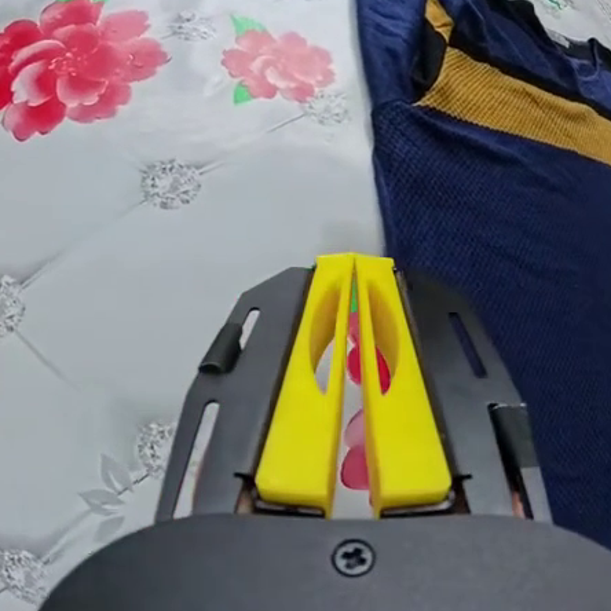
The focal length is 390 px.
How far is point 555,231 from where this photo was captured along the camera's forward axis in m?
0.275

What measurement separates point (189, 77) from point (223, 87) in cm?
2.6

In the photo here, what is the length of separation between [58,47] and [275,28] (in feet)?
0.576

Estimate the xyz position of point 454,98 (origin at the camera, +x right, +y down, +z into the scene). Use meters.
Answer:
(0.124, -0.175, 0.280)

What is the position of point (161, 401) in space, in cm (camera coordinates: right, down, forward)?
(-7.5, 5.0, 19.4)

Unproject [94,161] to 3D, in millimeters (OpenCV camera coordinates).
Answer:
(-134, -84, 213)

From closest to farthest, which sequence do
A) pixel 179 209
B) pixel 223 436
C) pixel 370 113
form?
pixel 223 436, pixel 179 209, pixel 370 113

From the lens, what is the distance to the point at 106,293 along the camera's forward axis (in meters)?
0.200

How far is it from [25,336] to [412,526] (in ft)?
0.705

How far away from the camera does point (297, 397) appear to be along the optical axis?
8.1 cm

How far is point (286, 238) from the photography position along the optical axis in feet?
0.748

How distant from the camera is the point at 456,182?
259mm

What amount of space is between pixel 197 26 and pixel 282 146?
0.133 metres

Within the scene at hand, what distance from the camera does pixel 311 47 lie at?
268mm

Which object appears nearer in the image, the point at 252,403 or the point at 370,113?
the point at 252,403

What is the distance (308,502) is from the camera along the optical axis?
6.6 cm

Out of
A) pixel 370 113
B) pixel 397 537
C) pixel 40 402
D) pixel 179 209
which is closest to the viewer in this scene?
pixel 397 537

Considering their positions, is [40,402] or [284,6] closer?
[40,402]

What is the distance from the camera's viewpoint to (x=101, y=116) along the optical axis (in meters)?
0.219

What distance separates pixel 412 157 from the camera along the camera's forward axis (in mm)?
253

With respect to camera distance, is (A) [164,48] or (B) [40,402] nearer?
(B) [40,402]

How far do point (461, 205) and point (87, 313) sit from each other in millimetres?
250

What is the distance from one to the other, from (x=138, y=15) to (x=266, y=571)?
352 millimetres
